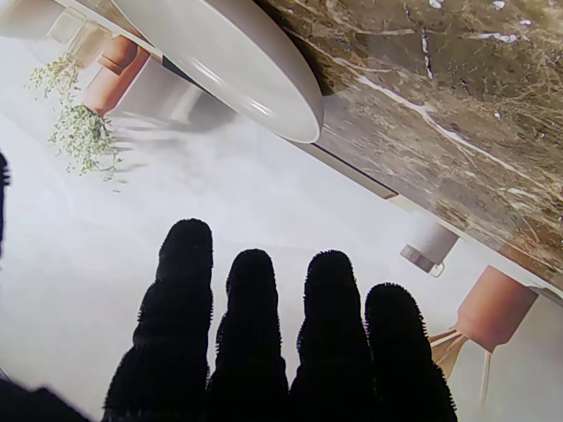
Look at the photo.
the spot at (x=89, y=359)-the plate at (x=210, y=39) closer to camera: plate at (x=210, y=39)
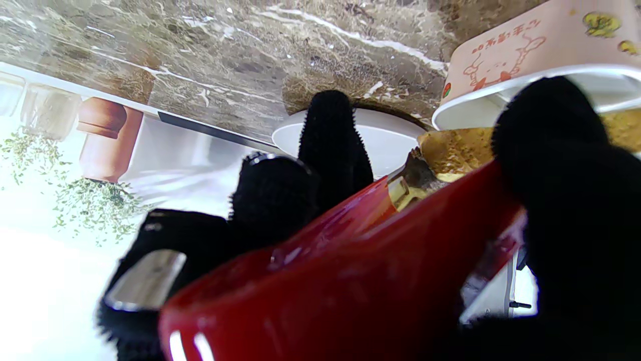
the pink-sided box at (x=506, y=60)-the spot at (x=52, y=121) closer to camera: pink-sided box at (x=506, y=60)
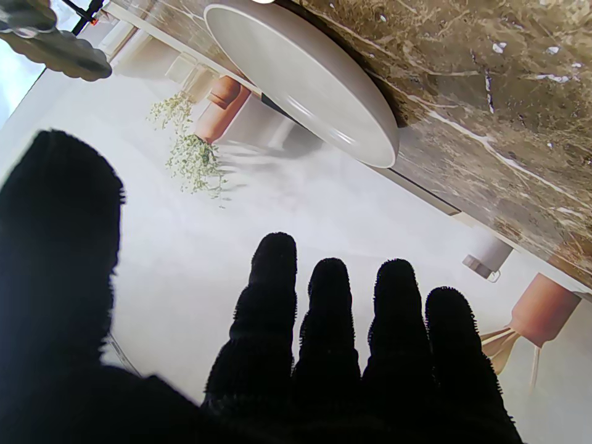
the spot at (x=144, y=295)-the spot at (x=241, y=36) closer to camera: spot at (x=241, y=36)
